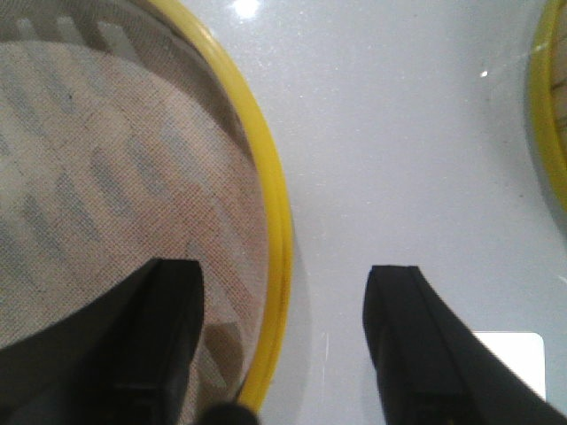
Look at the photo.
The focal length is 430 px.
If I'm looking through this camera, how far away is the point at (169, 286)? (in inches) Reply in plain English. The point at (169, 286) sits about 4 inches away.
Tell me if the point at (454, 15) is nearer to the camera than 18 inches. yes
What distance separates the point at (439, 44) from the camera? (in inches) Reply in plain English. Estimated at 8 inches.
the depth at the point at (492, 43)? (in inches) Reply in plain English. About 8 inches.
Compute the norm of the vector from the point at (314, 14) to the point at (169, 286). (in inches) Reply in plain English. My estimate is 6 inches.
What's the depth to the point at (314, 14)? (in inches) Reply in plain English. Depth: 8 inches.
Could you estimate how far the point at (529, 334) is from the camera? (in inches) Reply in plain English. I'd estimate 8 inches.
